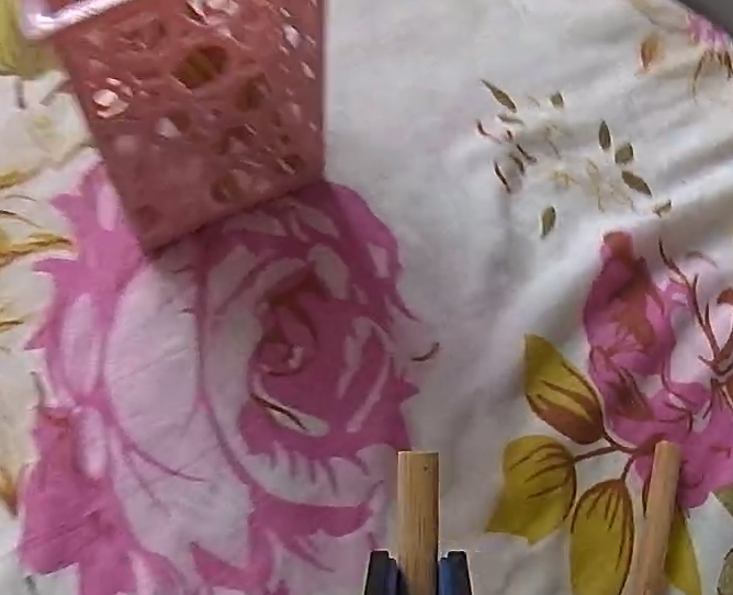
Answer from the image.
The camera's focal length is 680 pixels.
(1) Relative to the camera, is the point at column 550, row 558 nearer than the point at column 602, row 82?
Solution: yes
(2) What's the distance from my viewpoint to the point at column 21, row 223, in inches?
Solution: 7.6
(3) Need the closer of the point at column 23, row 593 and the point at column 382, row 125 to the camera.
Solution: point at column 23, row 593
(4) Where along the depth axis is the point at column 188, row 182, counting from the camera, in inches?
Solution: 7.2
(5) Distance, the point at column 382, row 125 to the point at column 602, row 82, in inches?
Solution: 3.3
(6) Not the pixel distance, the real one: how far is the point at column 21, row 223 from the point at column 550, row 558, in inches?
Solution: 7.2
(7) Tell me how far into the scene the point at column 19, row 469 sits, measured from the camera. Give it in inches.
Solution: 6.2
